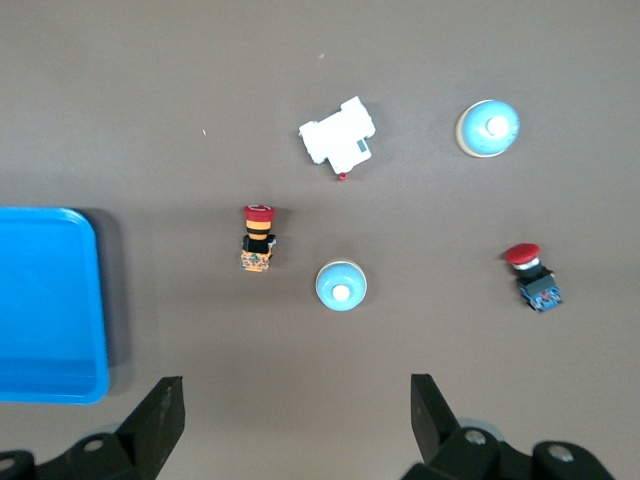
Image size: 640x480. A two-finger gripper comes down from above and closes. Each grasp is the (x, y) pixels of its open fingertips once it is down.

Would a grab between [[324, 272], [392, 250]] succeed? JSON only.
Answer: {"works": false, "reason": "finger_hits_object"}

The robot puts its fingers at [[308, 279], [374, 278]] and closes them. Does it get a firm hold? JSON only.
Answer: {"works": true}

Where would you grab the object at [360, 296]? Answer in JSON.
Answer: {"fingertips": [[309, 281], [373, 284]]}

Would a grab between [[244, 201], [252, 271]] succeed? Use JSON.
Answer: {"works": true}

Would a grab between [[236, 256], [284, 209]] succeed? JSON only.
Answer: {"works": true}

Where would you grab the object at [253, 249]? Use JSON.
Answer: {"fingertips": [[238, 235], [284, 238]]}

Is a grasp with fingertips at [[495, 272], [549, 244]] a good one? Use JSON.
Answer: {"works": true}

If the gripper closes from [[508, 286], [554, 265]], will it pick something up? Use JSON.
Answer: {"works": true}

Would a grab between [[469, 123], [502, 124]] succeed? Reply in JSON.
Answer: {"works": false, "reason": "too_narrow"}

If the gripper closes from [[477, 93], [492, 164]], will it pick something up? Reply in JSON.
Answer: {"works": true}

